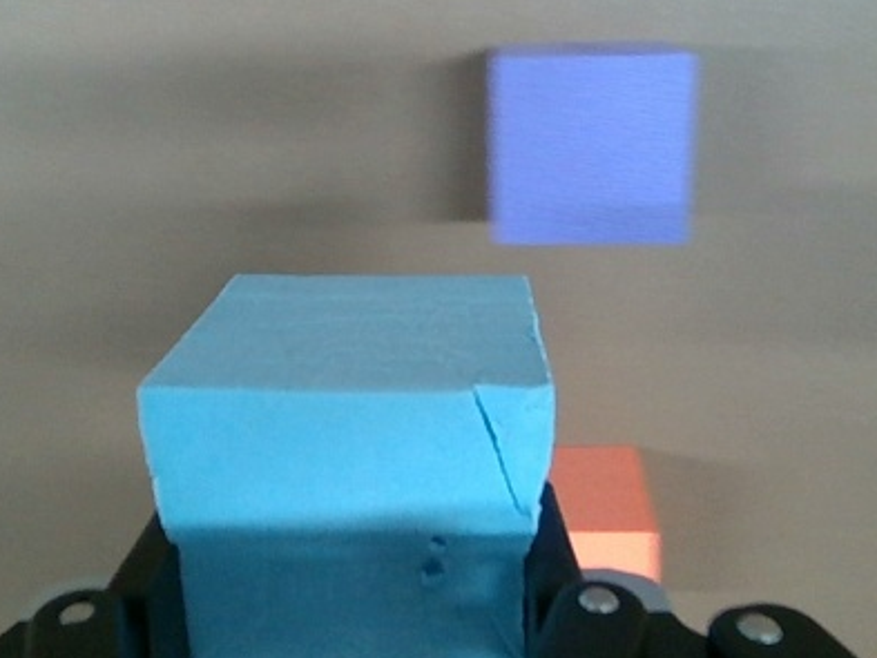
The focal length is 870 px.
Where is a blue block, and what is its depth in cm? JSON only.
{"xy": [347, 431], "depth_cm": 11.9}
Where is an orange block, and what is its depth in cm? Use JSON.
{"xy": [599, 480], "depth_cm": 33.4}
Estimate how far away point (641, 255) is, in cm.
33.2
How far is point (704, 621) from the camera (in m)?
0.375
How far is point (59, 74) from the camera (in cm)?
33.6
